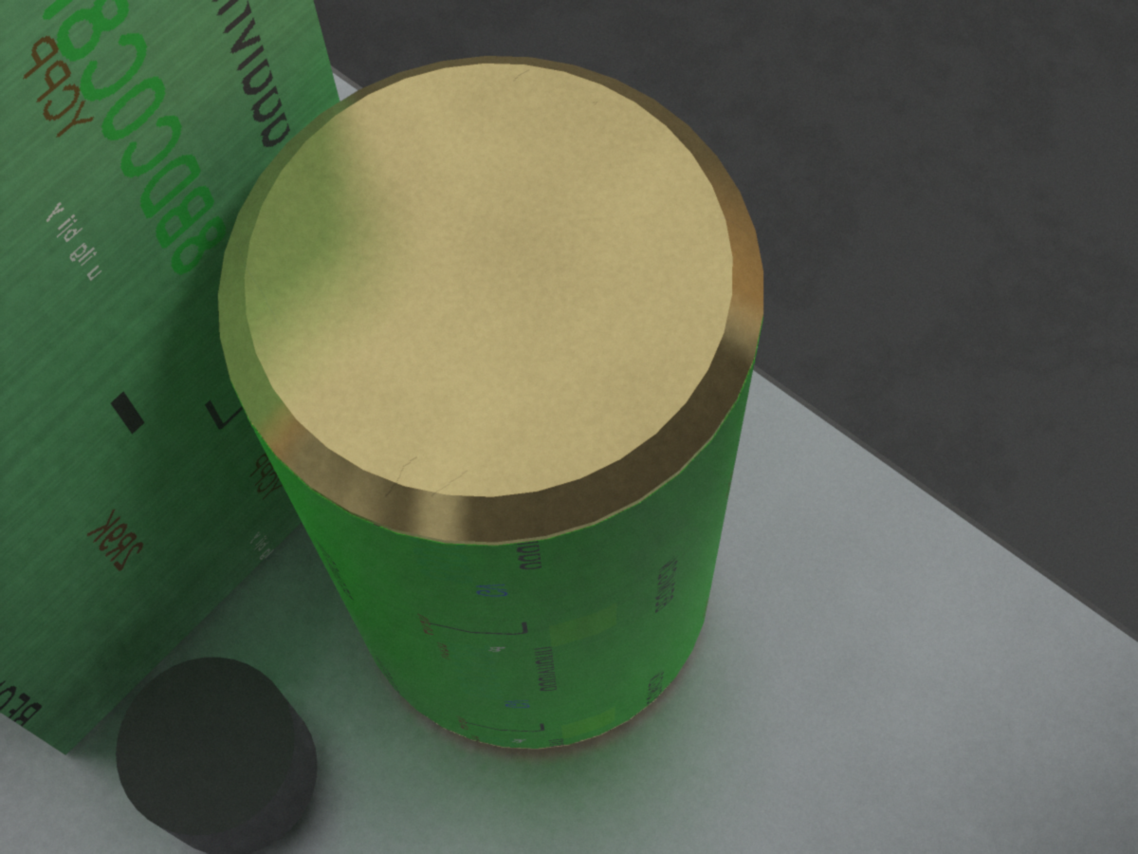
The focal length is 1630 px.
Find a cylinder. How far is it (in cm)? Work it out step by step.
Pixel: (216, 756)
Endpoints: (152, 679), (278, 838)
Apparent size = sqrt((278 - 152)^2 + (838 - 679)^2) = 203 px
Physical size ≈ 3.6 cm
Distance = focal length * physical size / apparent size = 1630 * 3.6 / 203 = 28.9 cm
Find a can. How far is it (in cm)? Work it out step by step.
Pixel: (503, 381)
Endpoints: (295, 509), (761, 265)
Apparent size = sqrt((761 - 295)^2 + (509 - 265)^2) = 526 px
Physical size ≈ 6.5 cm
Distance = focal length * physical size / apparent size = 1630 * 6.5 / 526 = 20.1 cm
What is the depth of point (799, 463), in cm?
31.3
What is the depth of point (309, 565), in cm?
30.8
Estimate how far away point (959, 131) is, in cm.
109.1
